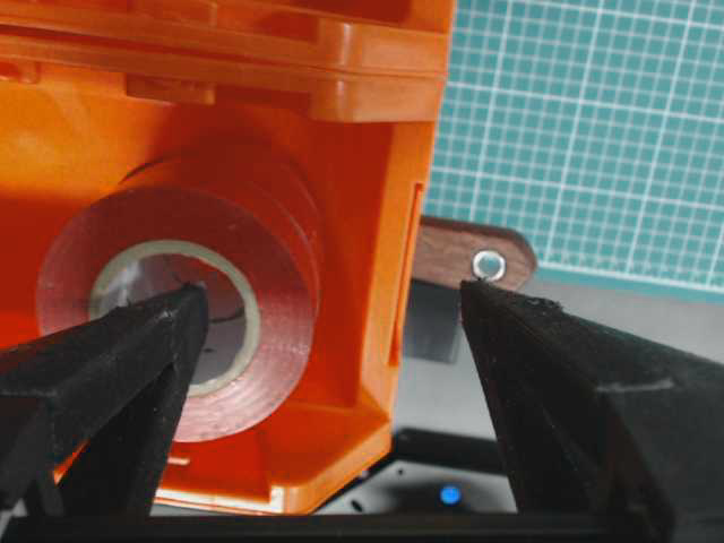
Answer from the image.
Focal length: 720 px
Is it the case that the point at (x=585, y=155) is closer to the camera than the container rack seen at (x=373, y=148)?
no
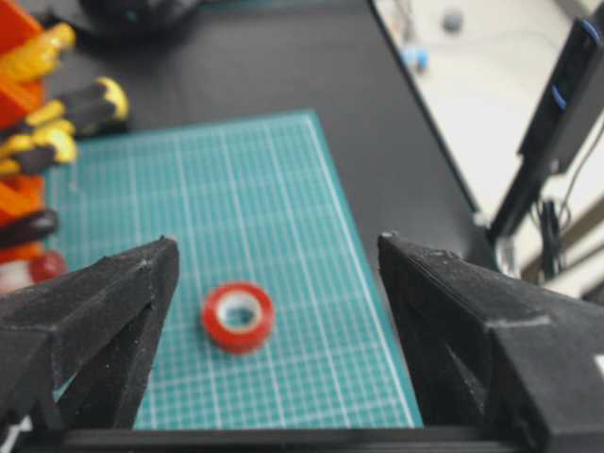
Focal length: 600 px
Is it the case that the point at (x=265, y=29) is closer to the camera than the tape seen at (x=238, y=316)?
no
